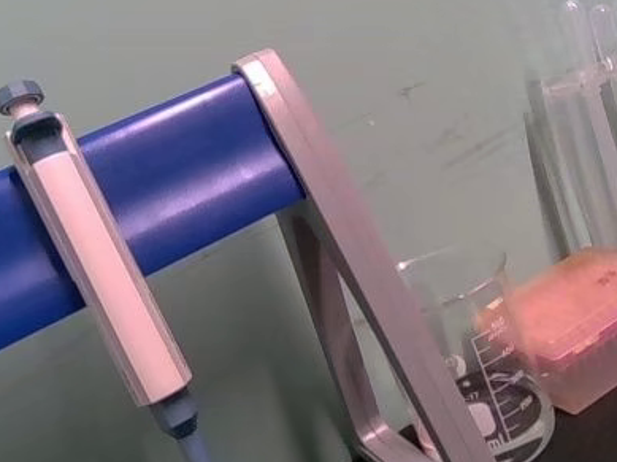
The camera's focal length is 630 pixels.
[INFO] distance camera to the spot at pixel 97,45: 41.7 cm
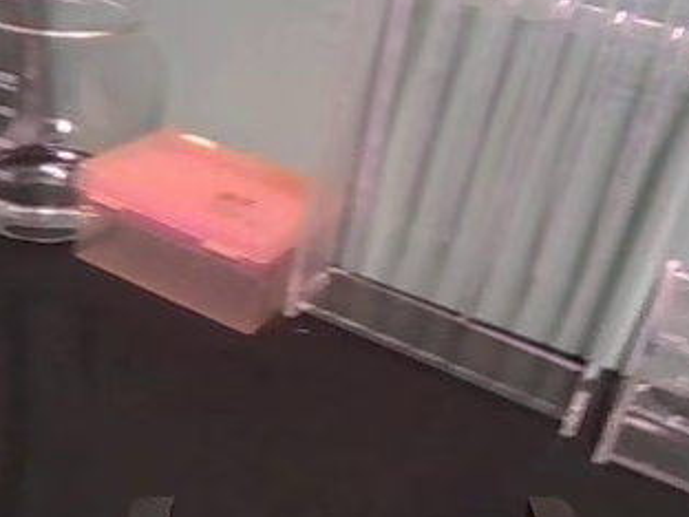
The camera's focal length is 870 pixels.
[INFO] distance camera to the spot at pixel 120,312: 42.1 cm
